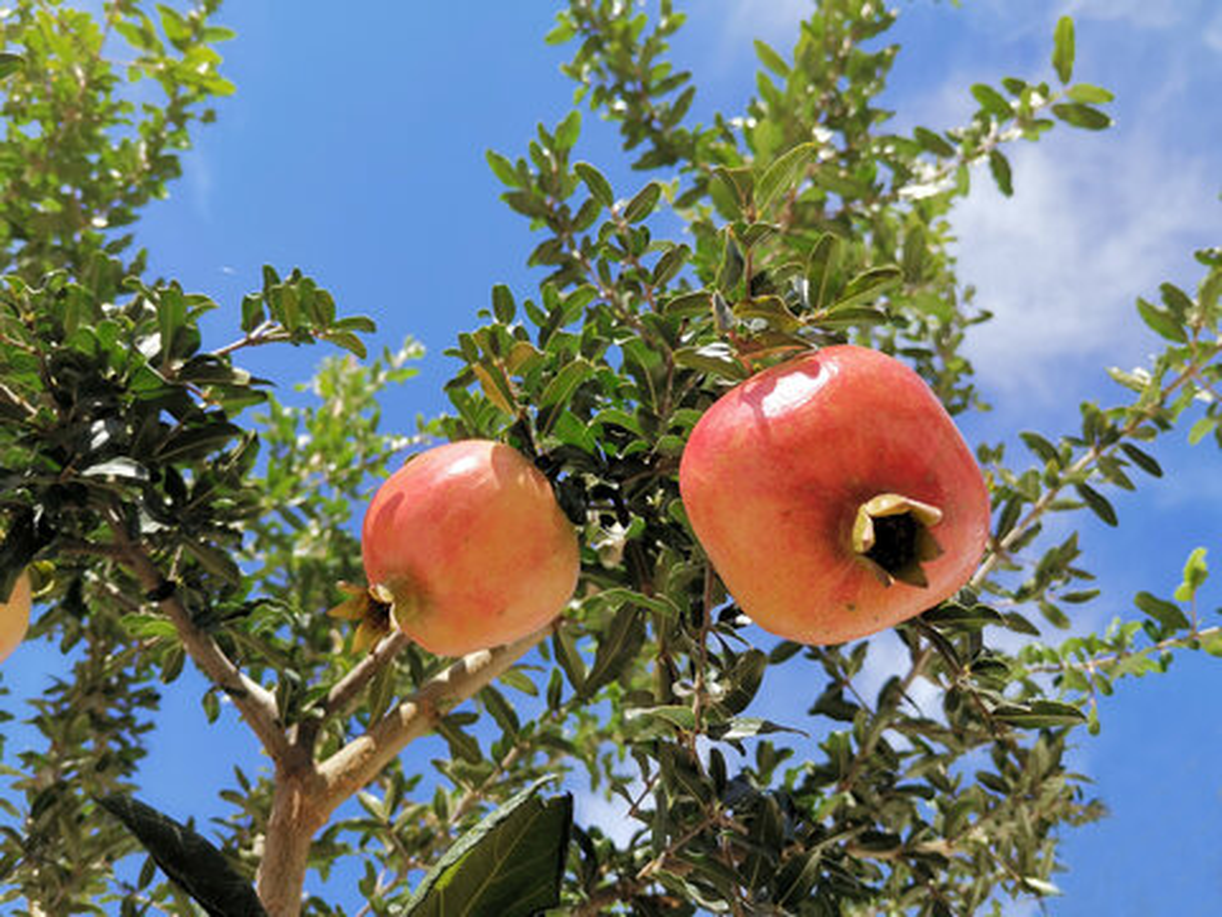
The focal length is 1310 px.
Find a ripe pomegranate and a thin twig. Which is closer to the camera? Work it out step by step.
Ripe pomegranate: pixel (833, 495), depth: about 36.2 cm
Thin twig: pixel (210, 653), depth: about 53.5 cm
Comparison: 36.2 < 53.5
Answer: ripe pomegranate
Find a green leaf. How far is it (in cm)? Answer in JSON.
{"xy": [749, 729], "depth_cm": 44.1}
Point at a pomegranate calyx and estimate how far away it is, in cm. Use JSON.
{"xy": [897, 538], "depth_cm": 36.0}
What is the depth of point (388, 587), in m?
0.442
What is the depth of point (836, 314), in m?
0.423
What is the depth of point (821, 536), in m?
0.364
